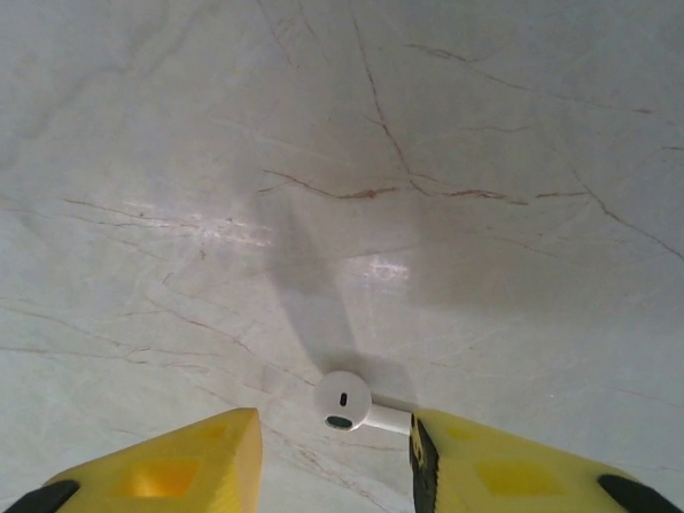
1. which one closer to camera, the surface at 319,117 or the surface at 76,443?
the surface at 319,117
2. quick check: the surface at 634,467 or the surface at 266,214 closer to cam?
the surface at 266,214
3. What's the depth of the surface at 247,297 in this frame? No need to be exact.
12 cm
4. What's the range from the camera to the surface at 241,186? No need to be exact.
10 cm
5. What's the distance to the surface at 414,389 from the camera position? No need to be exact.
13 cm
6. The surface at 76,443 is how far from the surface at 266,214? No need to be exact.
12 cm
